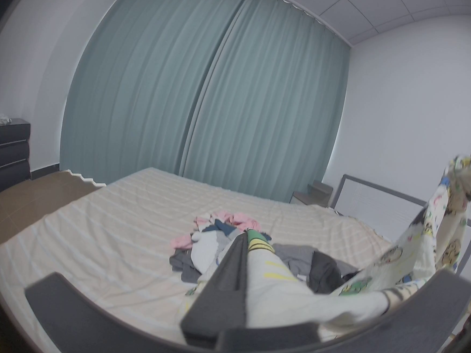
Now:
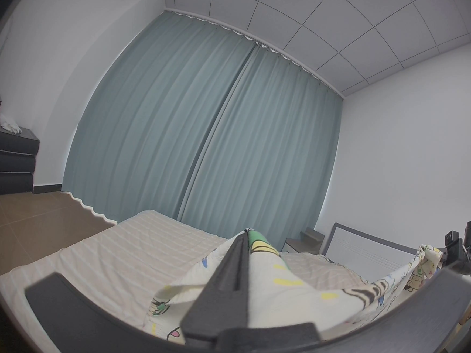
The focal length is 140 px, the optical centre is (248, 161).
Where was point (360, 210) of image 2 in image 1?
[371, 161]
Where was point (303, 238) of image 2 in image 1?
[310, 191]
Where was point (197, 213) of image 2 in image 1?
[199, 167]
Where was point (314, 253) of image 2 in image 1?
[323, 205]
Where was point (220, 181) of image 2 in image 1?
[221, 130]
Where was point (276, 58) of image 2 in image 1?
[274, 1]
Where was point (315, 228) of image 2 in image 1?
[323, 180]
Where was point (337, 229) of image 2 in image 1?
[346, 180]
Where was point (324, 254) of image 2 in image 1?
[333, 206]
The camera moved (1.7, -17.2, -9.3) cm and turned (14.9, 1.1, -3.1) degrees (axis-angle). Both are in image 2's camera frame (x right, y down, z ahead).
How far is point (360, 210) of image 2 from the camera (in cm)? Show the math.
Match in image 1: (371, 161)
Lens distortion: too large to triangulate
Depth ~ 120.1 cm
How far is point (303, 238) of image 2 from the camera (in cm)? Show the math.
Match in image 1: (310, 191)
Lens distortion: too large to triangulate
Depth ~ 169.6 cm
